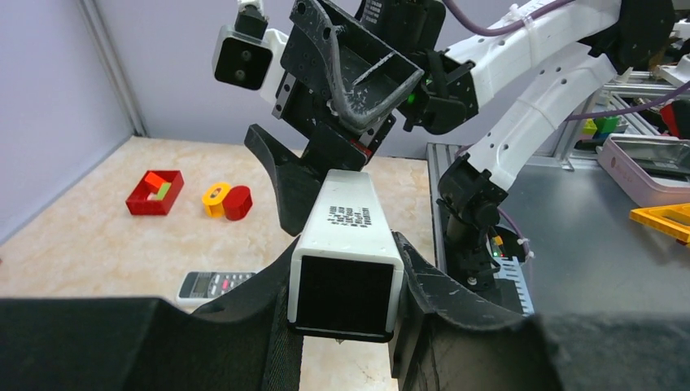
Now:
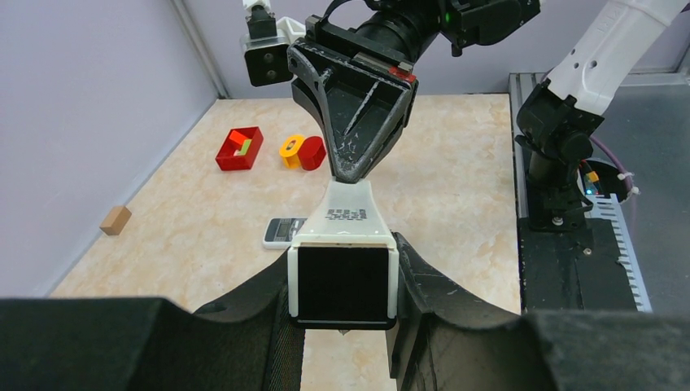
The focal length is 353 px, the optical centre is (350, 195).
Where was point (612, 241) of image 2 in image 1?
[516, 300]
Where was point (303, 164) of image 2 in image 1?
[228, 213]
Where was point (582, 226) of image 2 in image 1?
[492, 286]
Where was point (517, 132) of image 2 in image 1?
[437, 196]
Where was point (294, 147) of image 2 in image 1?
[219, 195]
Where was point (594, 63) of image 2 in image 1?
[506, 146]
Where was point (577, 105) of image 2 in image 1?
[491, 179]
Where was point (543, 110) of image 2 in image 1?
[462, 179]
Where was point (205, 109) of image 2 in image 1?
[116, 145]
